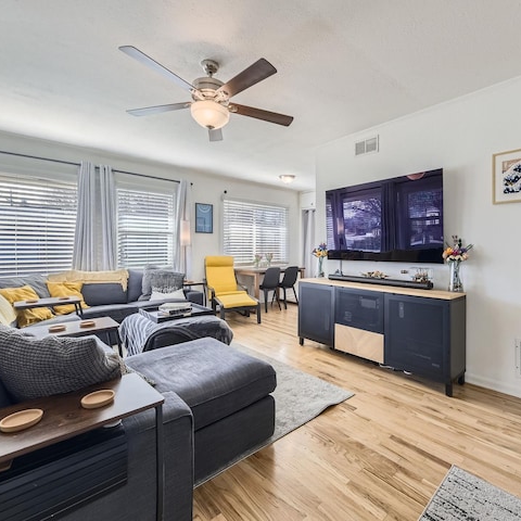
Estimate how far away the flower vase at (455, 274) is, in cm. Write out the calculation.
Opposite edges: (455, 260), (455, 291)
Physical span ≈ 28.5 cm
Apparent span = 291 - 260 = 31 px
Focal length ≈ 300 px
Distance from the camera = focal length × physical span / apparent span = 300 × 28.5 / 31 = 275.8 cm
